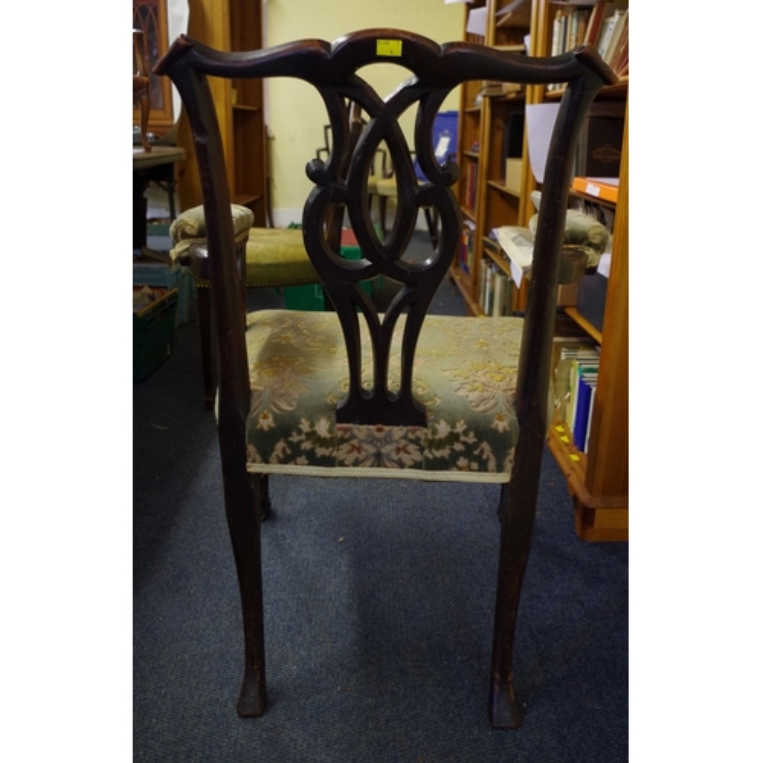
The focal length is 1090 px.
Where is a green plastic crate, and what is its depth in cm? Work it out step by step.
Pixel: (153, 333)
Edges: (141, 380), (165, 289)
Span in pixels = √((165 − 141)² + (380 − 289)²) = 94 px
Actual span ≈ 27.5 cm
Distance from the camera = focal length × actual span ÷ span in pixels = 1090 × 27.5 ÷ 94 = 318.9 cm
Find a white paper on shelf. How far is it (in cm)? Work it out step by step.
Pixel: (539, 135)
Edges: (537, 182), (542, 104)
Span in pixels = √((542 − 537)² + (182 − 104)²) = 78 px
Actual span ≈ 19.2 cm
Distance from the camera = focal length × actual span ÷ span in pixels = 1090 × 19.2 ÷ 78 = 268.3 cm
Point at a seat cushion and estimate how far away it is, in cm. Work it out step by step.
Pixel: (382, 450)
Edges: (254, 395), (513, 405)
Span in pixels = √((513 − 254)² + (405 − 395)²) = 259 px
Actual span ≈ 39.4 cm
Distance from the camera = focal length × actual span ÷ span in pixels = 1090 × 39.4 ÷ 259 = 165.8 cm
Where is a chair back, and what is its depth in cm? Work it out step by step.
Pixel: (353, 199)
Edges: (371, 29), (394, 423)
Span in pixels = √((394 − 371)² + (423 − 29)²) = 395 px
Actual span ≈ 53.8 cm
Distance from the camera = focal length × actual span ÷ span in pixels = 1090 × 53.8 ÷ 395 = 148.5 cm
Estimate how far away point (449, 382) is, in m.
1.664
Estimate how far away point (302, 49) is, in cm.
140.5
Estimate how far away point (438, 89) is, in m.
1.434
